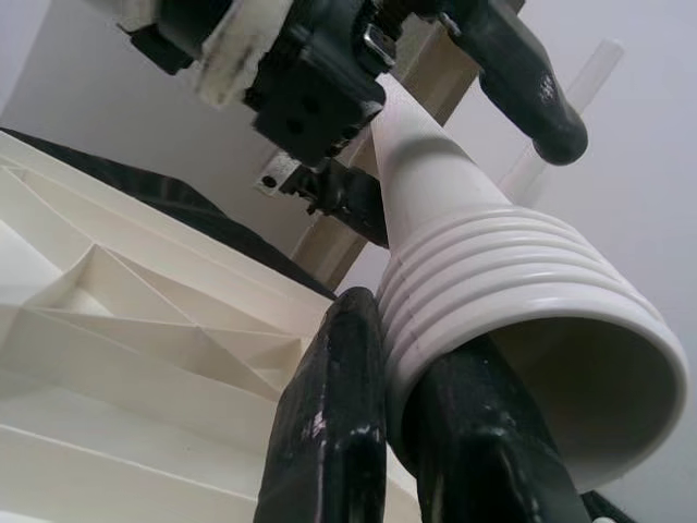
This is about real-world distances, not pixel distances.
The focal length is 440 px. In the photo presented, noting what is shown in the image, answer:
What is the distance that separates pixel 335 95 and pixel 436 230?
5.7 cm

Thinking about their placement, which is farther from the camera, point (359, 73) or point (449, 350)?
point (359, 73)

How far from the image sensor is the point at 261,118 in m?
0.122

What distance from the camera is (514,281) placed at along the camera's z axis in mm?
63

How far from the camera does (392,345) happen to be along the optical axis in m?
0.070

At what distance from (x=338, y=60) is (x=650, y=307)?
9.2 cm

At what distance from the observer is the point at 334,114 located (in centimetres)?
12.1

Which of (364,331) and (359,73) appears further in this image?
(359,73)

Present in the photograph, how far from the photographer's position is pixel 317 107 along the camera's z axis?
0.404 feet

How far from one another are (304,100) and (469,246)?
0.071 metres

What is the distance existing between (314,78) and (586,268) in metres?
0.082

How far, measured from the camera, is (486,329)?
0.060 metres

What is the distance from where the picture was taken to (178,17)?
0.116 metres

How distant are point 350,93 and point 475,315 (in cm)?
7.9

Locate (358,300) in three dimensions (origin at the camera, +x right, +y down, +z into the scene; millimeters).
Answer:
(2, 8, 78)

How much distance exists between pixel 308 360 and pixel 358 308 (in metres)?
0.012

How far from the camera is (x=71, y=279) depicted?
291mm

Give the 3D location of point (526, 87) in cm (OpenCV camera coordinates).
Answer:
(4.7, -4.5, 11.8)

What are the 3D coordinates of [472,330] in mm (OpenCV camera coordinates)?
(17, 10, 60)

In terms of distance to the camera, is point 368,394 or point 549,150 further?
point 549,150

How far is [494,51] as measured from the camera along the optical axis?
0.115 metres
